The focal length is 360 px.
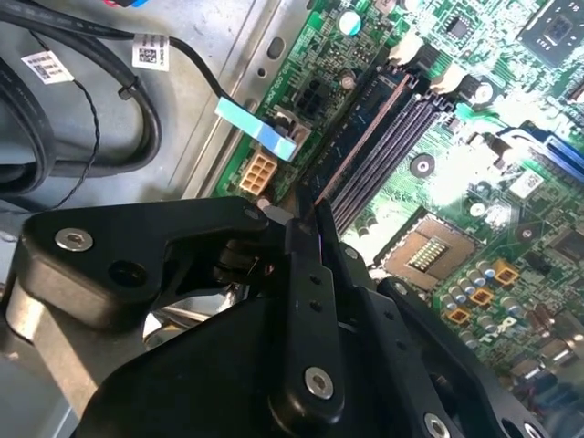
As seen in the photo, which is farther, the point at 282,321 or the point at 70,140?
the point at 70,140

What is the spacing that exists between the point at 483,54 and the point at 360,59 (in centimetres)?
5.1

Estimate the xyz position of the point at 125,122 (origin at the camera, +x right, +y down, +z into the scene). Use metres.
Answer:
(-0.081, -0.047, 0.175)

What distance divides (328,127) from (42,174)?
0.127 m

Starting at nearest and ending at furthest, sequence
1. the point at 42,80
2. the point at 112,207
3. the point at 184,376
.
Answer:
the point at 184,376 → the point at 112,207 → the point at 42,80

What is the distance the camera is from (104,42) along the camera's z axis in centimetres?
15.0

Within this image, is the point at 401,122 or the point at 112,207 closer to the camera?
the point at 112,207

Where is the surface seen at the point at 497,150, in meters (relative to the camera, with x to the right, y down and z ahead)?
(0.097, -0.032, 0.168)

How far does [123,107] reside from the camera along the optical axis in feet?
0.561

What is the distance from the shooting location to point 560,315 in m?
0.224

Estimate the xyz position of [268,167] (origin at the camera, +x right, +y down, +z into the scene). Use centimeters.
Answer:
(-1.0, -2.3, 16.1)

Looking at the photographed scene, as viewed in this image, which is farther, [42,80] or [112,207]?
[42,80]

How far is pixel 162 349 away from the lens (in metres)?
0.064

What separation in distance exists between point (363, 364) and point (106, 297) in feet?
0.177

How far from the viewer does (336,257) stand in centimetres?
11.9

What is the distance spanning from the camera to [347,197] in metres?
0.174

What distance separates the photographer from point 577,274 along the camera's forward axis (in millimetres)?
209

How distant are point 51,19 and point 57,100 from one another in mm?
50

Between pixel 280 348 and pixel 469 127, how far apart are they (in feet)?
0.466

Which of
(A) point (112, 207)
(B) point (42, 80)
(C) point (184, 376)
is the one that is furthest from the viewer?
(B) point (42, 80)

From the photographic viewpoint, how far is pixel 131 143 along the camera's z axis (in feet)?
0.594

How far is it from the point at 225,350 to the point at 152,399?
0.017 m

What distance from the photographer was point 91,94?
0.547 ft
